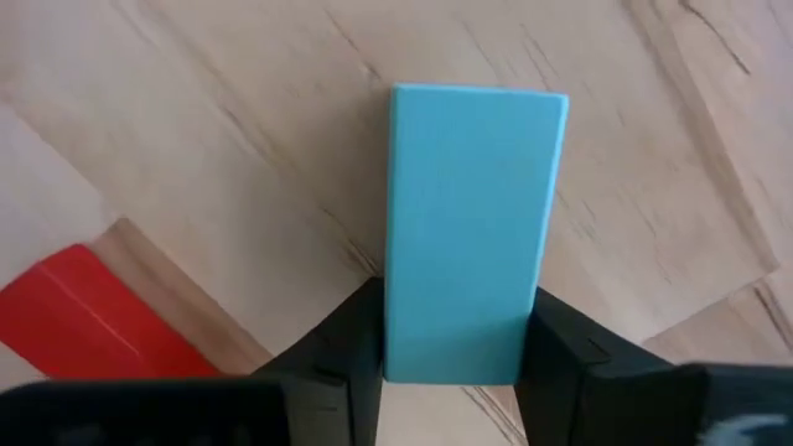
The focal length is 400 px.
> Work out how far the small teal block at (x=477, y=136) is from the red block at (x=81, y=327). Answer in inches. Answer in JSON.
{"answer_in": 4.2}
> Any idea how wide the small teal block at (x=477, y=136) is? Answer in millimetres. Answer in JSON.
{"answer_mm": 30}
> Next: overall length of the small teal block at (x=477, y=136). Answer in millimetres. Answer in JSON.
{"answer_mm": 60}
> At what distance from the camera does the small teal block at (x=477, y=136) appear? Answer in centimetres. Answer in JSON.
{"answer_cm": 7.1}
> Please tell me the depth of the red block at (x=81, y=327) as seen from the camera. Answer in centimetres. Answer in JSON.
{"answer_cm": 10.0}
